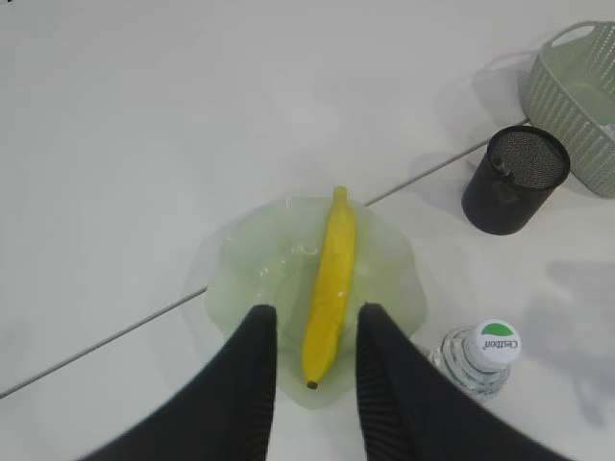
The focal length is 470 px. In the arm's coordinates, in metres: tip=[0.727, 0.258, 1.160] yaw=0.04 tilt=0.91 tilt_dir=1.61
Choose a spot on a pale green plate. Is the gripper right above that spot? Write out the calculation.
Pale green plate: at (384, 249)
Where the gripper would land: (314, 458)
Error right in the image ≈ 0.077 m
Error up in the image ≈ 0.199 m
Image right, in the arm's axes = (cos(yaw), sin(yaw)) = (cos(0.04), sin(0.04)) = (0.999, 0.040)
Image up, in the arm's axes = (-sin(yaw), cos(yaw)) = (-0.040, 0.999)
Move = error right × image right + error up × image up = 0.077 × (0.999, 0.040) + 0.199 × (-0.040, 0.999) = (0.069, 0.202) m
Goal = tip + move = (0.727, 0.258) + (0.069, 0.202) = (0.796, 0.460) m
Distance to move = √(0.069² + 0.202²) = 0.213 m
Lined up (within 0.02 m)? 0.213 ≥ 0.02, so no
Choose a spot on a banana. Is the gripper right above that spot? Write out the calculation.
Banana: at (327, 284)
Where the gripper would land: (314, 458)
Error right in the image ≈ 0.014 m
Error up in the image ≈ 0.158 m
Image right, in the arm's axes = (cos(yaw), sin(yaw)) = (cos(0.04), sin(0.04)) = (0.999, 0.040)
Image up, in the arm's axes = (-sin(yaw), cos(yaw)) = (-0.040, 0.999)
Move = error right × image right + error up × image up = 0.014 × (0.999, 0.040) + 0.158 × (-0.040, 0.999) = (0.008, 0.158) m
Goal = tip + move = (0.727, 0.258) + (0.008, 0.158) = (0.735, 0.416) m
Distance to move = √(0.008² + 0.158²) = 0.158 m
Lined up (within 0.02 m)? 0.158 ≥ 0.02, so no
